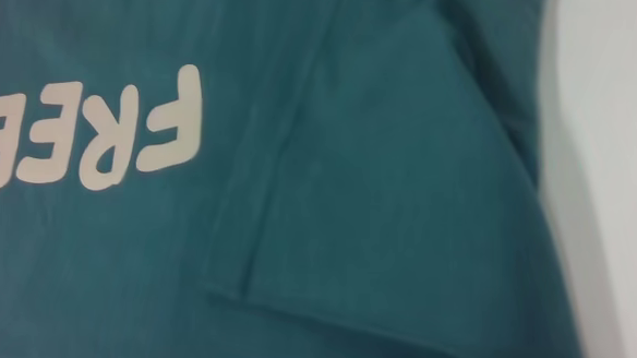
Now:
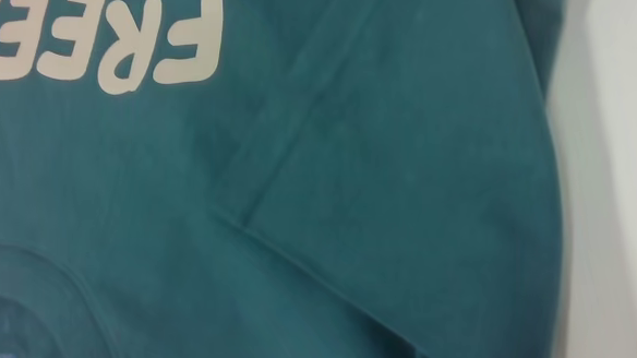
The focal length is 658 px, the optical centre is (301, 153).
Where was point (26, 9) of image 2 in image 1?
[3, 118]
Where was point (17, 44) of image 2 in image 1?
out of view
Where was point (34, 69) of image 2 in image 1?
[14, 176]
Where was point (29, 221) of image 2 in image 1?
[18, 335]
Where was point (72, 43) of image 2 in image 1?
[51, 144]
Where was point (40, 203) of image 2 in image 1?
[28, 315]
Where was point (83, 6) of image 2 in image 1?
[60, 106]
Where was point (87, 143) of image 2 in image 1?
[73, 244]
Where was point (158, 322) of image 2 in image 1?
out of view
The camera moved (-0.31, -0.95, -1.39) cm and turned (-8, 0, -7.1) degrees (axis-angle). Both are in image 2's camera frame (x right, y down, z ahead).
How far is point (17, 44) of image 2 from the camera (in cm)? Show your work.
In image 1: out of view, so can't triangulate
Depth by eye ~ 36.8 cm
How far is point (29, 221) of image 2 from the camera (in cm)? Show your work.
In image 1: (18, 335)
Lens distortion: small
Without the rotation = (18, 335) rotated by (8, 0, 7.1) degrees = (11, 204)
Disparity in x = 11 - 29 = -18 px
Pixels from centre = 11 - 301 = -290 px
Depth = (focal length * move right - pixels from centre * move ahead) / disparity = (658 * (-0.31) - (-290) * (-1.39)) / (-18) = (-203.98 - 403.1) / (-18) = -607.08 / (-18) = 33.7 cm
